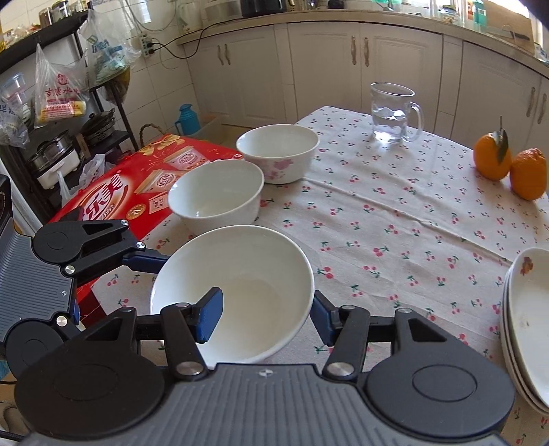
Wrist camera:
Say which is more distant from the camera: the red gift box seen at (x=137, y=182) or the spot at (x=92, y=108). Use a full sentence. Comparing the spot at (x=92, y=108) and the red gift box seen at (x=137, y=182), the more distant object is the spot at (x=92, y=108).
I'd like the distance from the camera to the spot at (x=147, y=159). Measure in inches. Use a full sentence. Along the camera's viewing axis, the spot at (x=147, y=159) is 21.0 in out.
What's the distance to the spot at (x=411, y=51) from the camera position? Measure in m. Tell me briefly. The depth of the spot at (x=411, y=51) is 0.719 m.
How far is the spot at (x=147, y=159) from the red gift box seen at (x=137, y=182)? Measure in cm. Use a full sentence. Measured in 3D, the distance from the spot at (x=147, y=159) to the red gift box seen at (x=137, y=182) is 9.4 cm.
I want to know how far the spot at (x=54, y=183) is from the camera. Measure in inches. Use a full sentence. The spot at (x=54, y=183) has a depth from the camera of 32.9 in.
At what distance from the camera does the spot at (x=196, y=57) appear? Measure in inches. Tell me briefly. The spot at (x=196, y=57) is at a depth of 54.7 in.
